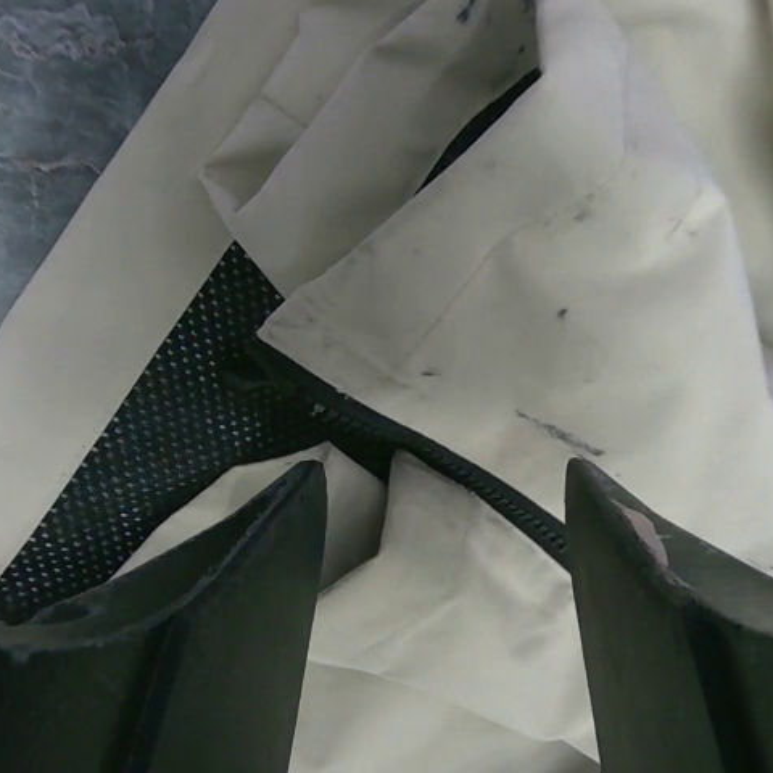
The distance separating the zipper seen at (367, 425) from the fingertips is 0.8 inches.
